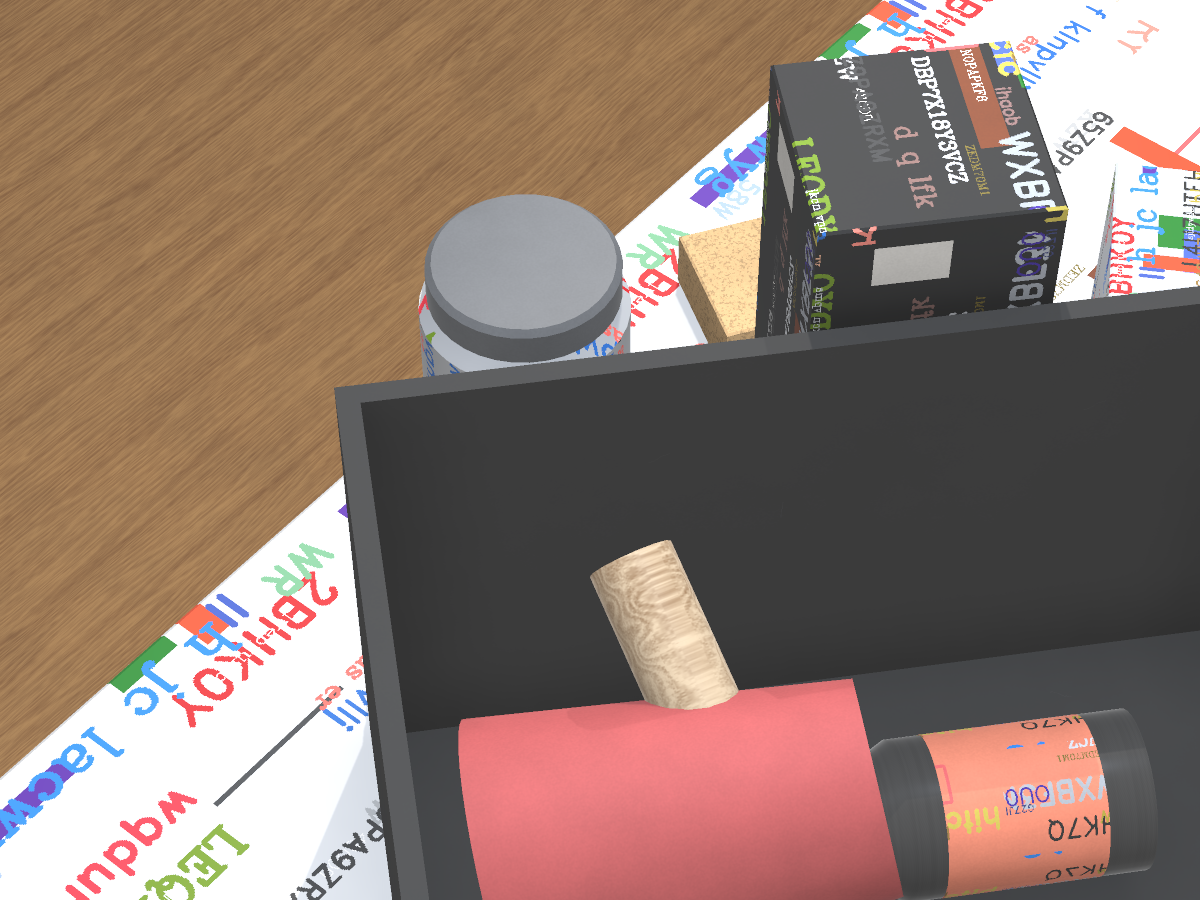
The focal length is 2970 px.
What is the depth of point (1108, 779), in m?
0.907
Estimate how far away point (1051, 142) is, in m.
1.160
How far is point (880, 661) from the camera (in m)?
0.988
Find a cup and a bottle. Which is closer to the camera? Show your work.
Cup: pixel (680, 801), depth ≈ 79.6 cm
Bottle: pixel (1018, 804), depth ≈ 90.3 cm
Comparison: 79.6 < 90.3
Answer: cup
